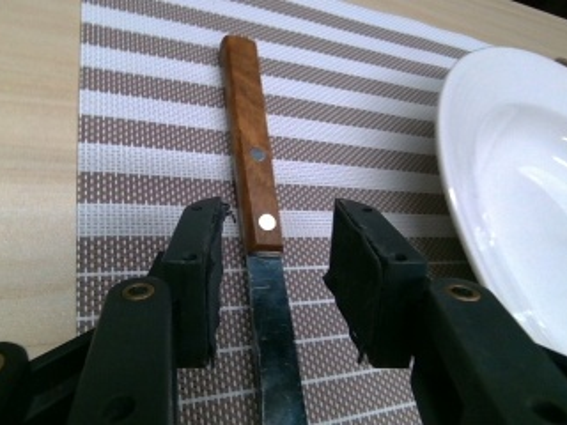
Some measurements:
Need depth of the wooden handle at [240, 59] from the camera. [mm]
Approximately 160 mm.

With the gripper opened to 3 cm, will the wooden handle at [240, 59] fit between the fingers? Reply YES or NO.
YES

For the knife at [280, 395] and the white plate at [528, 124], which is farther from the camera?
The farther one is the white plate.

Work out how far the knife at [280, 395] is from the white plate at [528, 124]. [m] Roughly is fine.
roughly 0.20 m

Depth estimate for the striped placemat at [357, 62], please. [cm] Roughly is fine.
21 cm or so.

